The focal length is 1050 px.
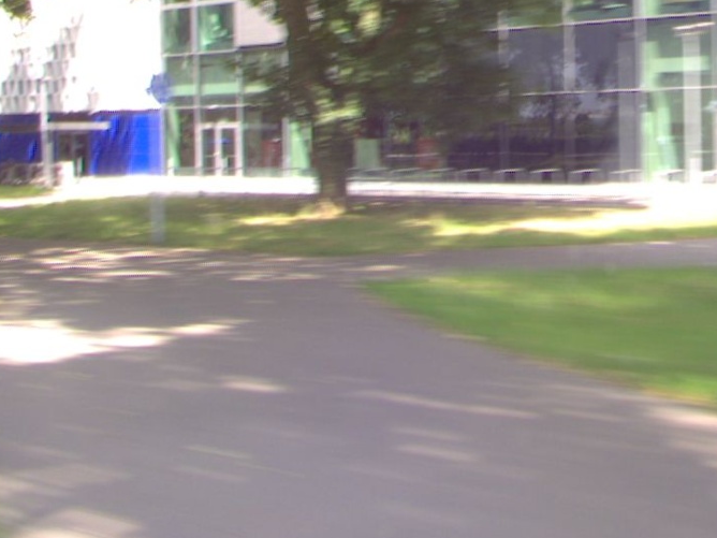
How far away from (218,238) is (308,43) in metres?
8.01

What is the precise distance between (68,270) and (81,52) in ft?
125

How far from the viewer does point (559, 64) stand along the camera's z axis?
3451cm

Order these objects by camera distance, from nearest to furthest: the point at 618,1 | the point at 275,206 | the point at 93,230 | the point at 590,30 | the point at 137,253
1. the point at 137,253
2. the point at 93,230
3. the point at 275,206
4. the point at 590,30
5. the point at 618,1

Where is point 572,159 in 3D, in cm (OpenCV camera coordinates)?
(715, -349, 3459)

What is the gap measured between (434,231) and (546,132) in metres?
15.7

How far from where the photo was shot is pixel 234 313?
11.0 metres

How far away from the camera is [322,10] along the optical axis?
89.9 feet

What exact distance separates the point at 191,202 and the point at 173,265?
57.0 feet

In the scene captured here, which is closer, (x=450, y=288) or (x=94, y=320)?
(x=94, y=320)

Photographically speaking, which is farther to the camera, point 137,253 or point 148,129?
point 148,129

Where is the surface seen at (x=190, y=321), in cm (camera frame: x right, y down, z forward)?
(-154, 45, 1050)

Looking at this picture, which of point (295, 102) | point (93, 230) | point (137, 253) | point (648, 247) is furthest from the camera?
point (295, 102)

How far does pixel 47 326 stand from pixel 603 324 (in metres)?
5.20

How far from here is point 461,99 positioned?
2563 cm

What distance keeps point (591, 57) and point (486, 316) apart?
26.4 meters

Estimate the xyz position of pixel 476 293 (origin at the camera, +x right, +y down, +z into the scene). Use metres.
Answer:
(1.26, 0.26, 11.23)

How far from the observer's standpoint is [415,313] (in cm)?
1025

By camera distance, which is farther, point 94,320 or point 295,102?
point 295,102

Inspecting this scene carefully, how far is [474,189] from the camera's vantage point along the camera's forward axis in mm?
34496

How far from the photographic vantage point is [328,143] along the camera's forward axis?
2708 centimetres

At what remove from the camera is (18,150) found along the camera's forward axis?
56.1 m

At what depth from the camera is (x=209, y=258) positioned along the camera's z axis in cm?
1766
